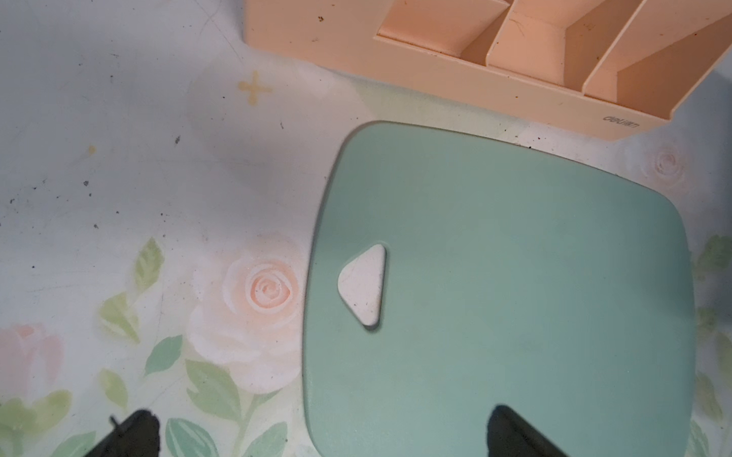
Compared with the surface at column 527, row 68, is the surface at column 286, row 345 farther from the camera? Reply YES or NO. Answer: NO
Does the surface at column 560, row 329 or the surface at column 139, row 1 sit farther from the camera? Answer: The surface at column 560, row 329, I'd say.
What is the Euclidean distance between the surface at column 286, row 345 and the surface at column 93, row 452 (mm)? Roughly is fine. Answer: Estimated: 165 mm.
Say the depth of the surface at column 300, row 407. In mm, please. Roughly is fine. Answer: I'd estimate 234 mm.
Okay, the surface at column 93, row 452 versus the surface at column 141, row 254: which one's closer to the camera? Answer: The surface at column 93, row 452 is in front.
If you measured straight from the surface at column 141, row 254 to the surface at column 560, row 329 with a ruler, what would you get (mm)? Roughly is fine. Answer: That's roughly 320 mm.
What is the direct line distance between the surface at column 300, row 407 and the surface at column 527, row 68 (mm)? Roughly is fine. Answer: About 285 mm apart.
